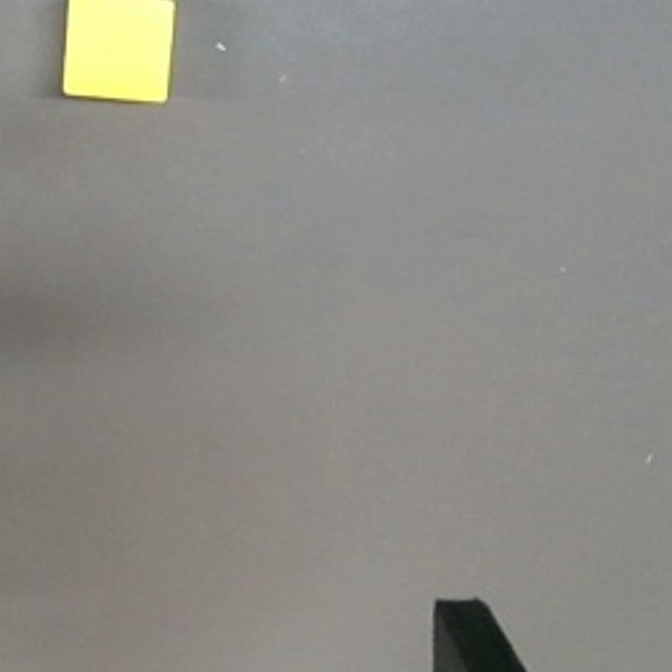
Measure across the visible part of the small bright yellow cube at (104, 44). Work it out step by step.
Physical size ≈ 4.9 cm
Endpoints: (68, 42), (171, 50)
Apparent size = √((171 - 68)² + (50 - 42)²) = 103 px
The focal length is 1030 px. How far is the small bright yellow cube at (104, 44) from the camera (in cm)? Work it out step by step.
Depth = focal length × physical size / apparent size = 1030 × 4.9 / 103 = 49.0 cm
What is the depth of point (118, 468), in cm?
58.5
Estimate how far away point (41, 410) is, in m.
0.576
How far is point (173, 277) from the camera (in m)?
0.560
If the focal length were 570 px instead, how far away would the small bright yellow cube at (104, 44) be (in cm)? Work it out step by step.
Depth = focal length × physical size / apparent size = 570 × 4.9 / 103 = 27.1 cm
